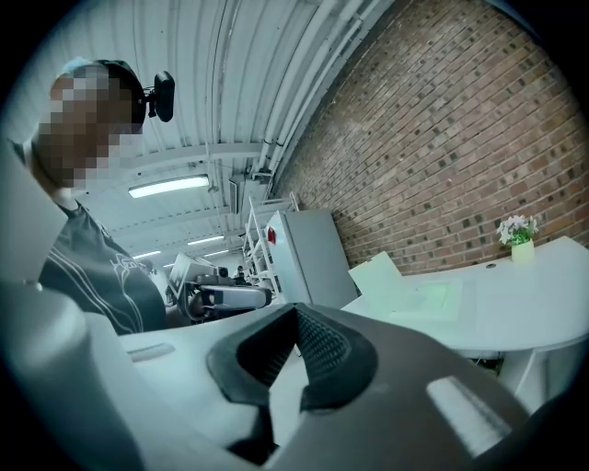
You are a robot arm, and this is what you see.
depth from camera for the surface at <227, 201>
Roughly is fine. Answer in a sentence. The estimated depth of the surface at <227, 201> from the camera is 3.2 meters.
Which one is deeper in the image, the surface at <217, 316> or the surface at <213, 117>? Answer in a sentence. Measured from the camera, the farther of the surface at <213, 117> and the surface at <217, 316> is the surface at <213, 117>.
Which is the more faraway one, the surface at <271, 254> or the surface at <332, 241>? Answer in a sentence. Of the surface at <271, 254> and the surface at <332, 241>, the one sitting further away is the surface at <271, 254>.
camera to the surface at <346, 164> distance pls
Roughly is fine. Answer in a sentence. The camera is separated from the surface at <346, 164> by 1.1 meters.
